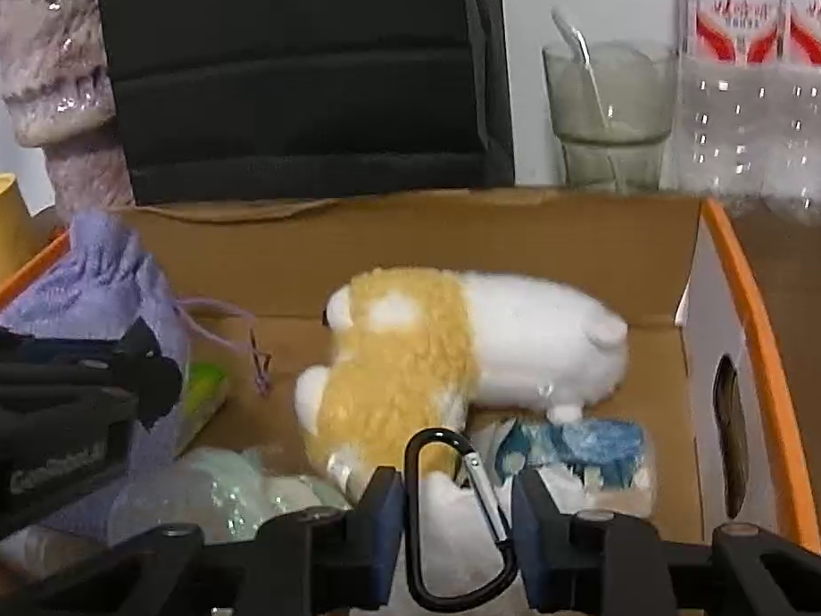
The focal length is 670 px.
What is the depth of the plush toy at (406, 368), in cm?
25.5
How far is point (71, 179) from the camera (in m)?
0.454
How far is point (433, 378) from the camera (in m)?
0.231
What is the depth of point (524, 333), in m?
0.252
